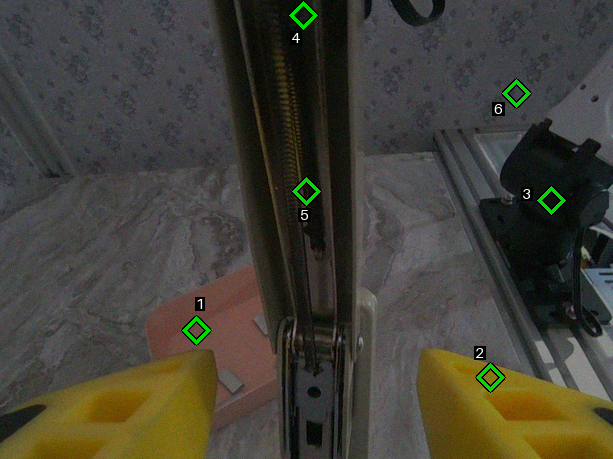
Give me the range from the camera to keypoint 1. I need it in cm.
40 cm.
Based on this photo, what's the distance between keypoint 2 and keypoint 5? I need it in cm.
5 cm.
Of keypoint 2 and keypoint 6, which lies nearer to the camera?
Keypoint 2.
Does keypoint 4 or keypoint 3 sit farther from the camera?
Keypoint 3.
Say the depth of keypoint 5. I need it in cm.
8 cm.
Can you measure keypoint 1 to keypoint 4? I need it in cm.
38 cm.
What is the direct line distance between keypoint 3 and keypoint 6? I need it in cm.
38 cm.
